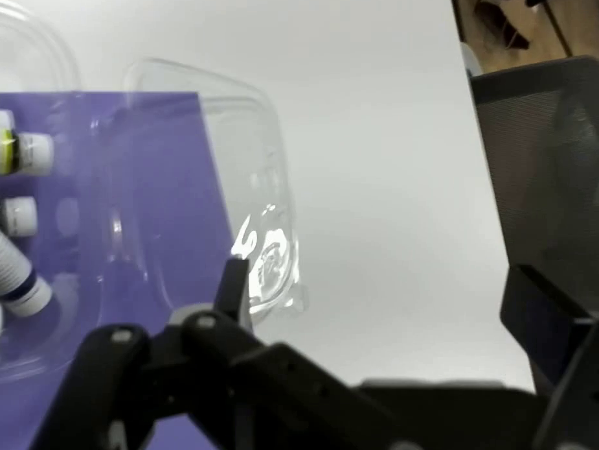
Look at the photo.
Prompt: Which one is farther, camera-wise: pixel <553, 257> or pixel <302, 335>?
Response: pixel <553, 257>

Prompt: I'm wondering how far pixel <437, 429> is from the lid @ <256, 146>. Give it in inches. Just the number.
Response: 12.2

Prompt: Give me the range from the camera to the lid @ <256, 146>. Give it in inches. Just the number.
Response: 14.7

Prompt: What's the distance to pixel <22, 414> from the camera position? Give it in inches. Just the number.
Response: 10.4

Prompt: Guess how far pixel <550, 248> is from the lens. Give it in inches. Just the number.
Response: 26.6

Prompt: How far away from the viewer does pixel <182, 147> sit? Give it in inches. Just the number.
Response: 13.2

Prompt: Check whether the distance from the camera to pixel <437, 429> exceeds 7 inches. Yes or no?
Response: No

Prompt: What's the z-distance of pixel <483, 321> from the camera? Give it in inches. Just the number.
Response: 21.1

